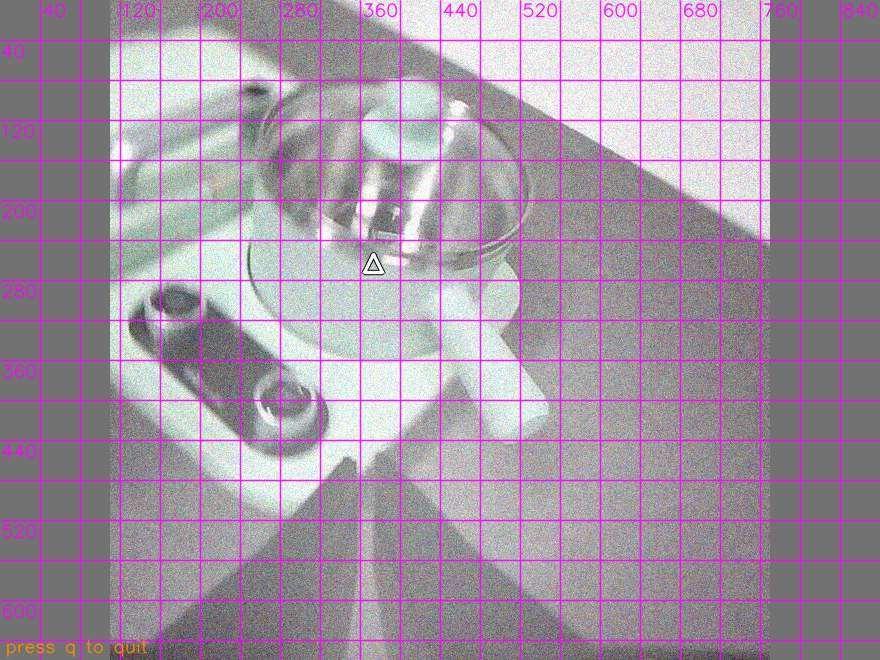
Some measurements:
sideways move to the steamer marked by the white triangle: 0.5 cm to the right
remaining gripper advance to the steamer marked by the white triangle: 19.6 cm
